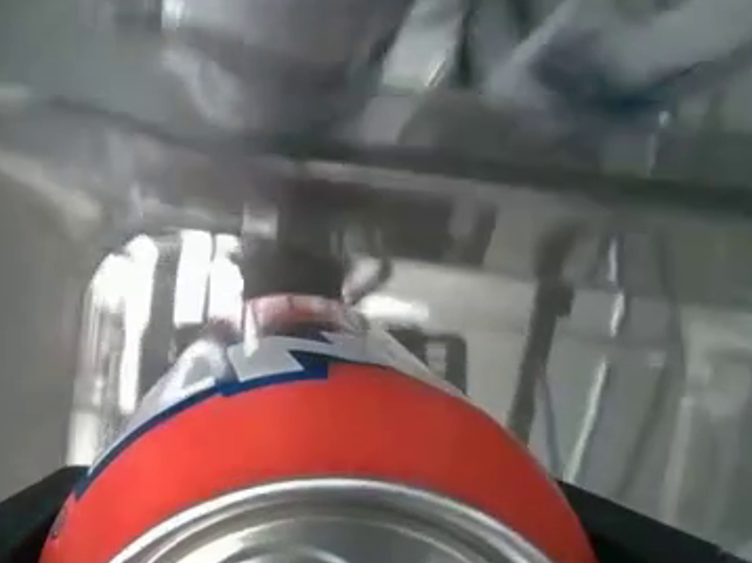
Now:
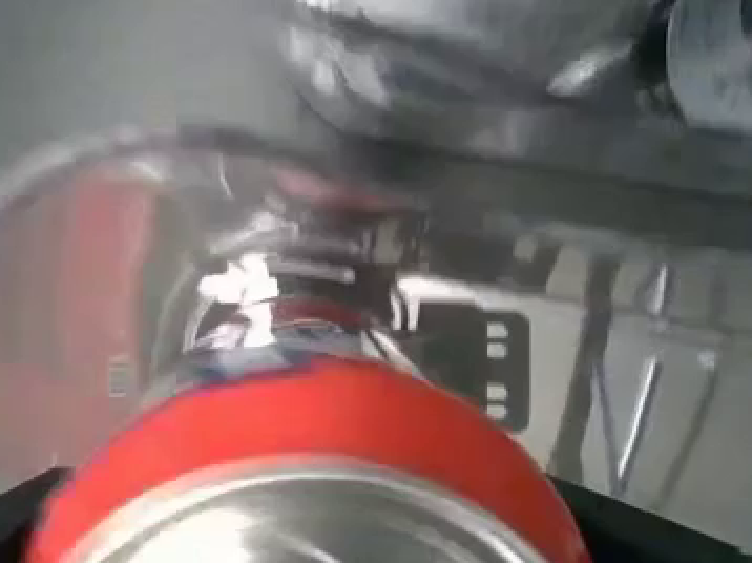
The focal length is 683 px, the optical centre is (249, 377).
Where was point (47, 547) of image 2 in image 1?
on the gripper
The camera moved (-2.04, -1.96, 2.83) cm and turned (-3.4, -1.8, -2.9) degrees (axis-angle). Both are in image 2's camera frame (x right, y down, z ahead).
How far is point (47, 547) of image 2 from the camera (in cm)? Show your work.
In image 1: it moves with the camera, so can't triangulate
Estimated depth ≈ 7.0 cm
